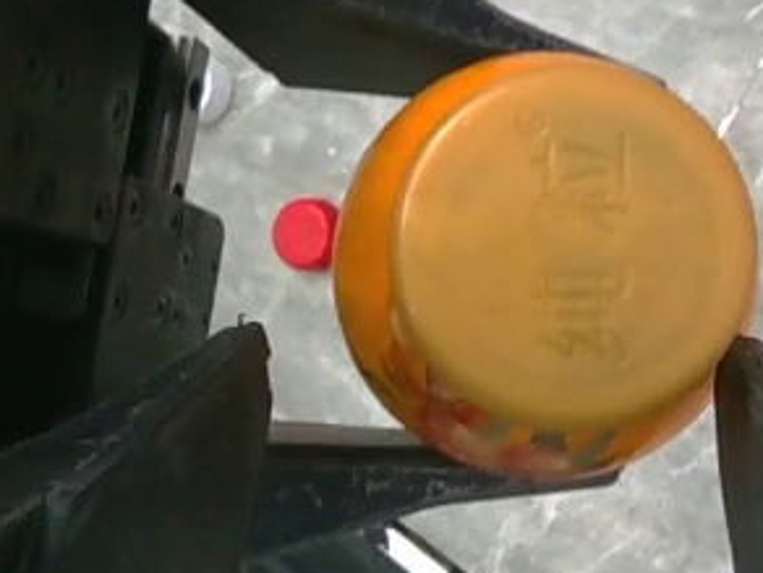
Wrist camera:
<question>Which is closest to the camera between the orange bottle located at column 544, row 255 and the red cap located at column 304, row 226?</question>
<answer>the orange bottle</answer>
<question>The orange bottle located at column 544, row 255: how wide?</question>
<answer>4.9 cm</answer>
